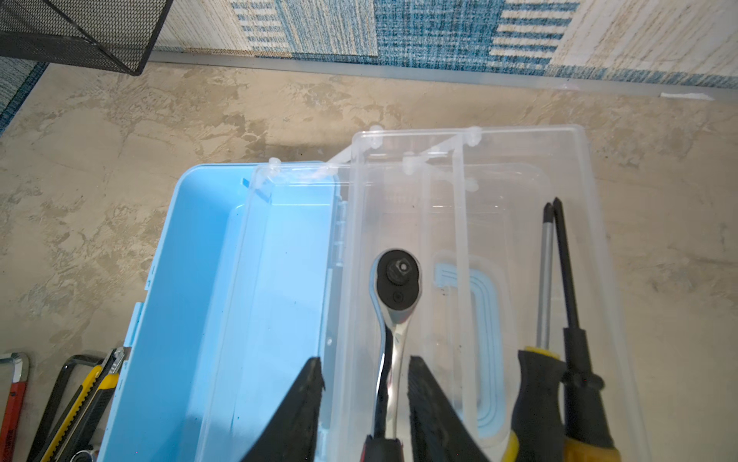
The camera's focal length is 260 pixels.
> distance camera pixel (x=229, y=100)
[a] 0.178 m
[b] 0.363 m
b
> As seen in the photo, which lies farther from the camera: pixel (x=410, y=372) or pixel (x=258, y=234)?
[a] pixel (x=258, y=234)
[b] pixel (x=410, y=372)
a
> Say whether pixel (x=202, y=287) sits closer to the lens than pixel (x=564, y=438) does.
[a] No
[b] Yes
a
> i need the depth for pixel (x=285, y=342)
[a] 0.424 m
[b] 0.708 m
[c] 0.254 m
c
> What distance separates pixel (x=133, y=333) from the camera?
[a] 0.204 m
[b] 0.125 m
a
